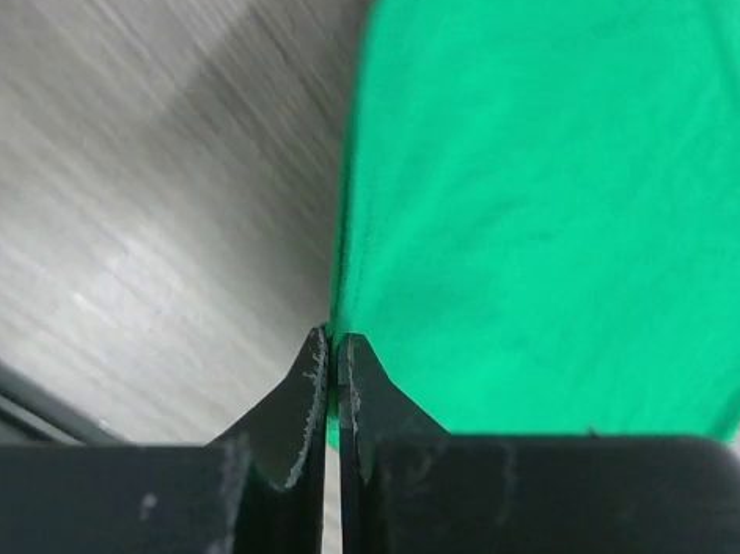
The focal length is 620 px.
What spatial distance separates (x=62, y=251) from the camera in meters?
0.226

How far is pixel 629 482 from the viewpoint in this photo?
3.4cm

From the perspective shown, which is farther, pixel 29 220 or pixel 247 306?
pixel 247 306

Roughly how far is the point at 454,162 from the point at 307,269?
8.3 centimetres

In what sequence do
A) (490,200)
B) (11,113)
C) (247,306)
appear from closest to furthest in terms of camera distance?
(11,113) → (247,306) → (490,200)

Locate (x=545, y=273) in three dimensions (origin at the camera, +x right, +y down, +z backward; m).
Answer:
(0.099, -0.002, -0.350)

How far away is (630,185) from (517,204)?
0.287 feet

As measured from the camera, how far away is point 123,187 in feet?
0.748

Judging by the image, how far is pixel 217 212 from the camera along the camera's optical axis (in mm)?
251

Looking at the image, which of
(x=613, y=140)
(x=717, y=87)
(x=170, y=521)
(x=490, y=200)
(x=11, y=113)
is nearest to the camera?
(x=170, y=521)

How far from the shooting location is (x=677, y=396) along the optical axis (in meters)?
0.487

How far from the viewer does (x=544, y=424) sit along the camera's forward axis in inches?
16.15

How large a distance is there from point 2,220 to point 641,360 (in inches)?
16.04

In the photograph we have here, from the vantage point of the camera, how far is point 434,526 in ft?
0.105

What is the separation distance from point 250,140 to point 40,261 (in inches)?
3.60

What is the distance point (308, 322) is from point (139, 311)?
8.0cm

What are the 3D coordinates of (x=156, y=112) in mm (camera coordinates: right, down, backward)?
(-79, -61, -223)

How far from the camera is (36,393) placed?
0.797ft

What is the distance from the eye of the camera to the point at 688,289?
43.7 cm

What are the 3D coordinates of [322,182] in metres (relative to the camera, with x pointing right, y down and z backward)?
(-0.021, -0.041, -0.270)

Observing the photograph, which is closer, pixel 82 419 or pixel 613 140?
pixel 82 419

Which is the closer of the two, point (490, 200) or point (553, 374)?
point (490, 200)

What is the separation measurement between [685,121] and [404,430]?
34.2 cm
